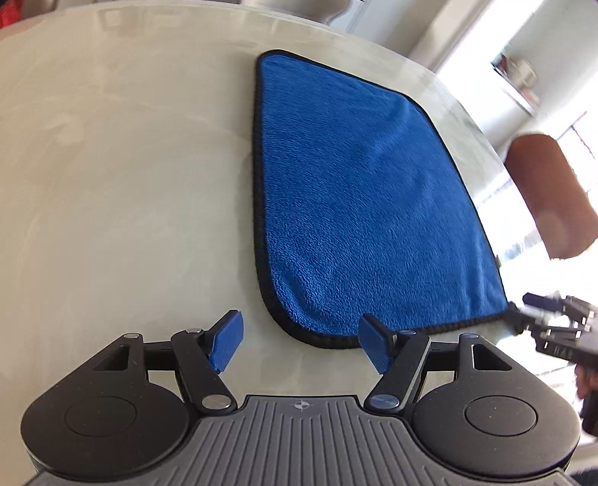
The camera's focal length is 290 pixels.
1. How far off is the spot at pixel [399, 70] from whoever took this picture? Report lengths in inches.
That's 20.1 in.
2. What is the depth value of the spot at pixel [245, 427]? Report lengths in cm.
About 4.9 cm from the camera.
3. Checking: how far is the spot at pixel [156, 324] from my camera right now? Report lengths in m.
Approximately 0.142 m.
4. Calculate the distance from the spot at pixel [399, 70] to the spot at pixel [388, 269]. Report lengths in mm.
Estimated: 514 mm.
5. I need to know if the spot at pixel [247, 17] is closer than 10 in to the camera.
No.
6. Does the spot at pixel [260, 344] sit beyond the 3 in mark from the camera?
Yes.
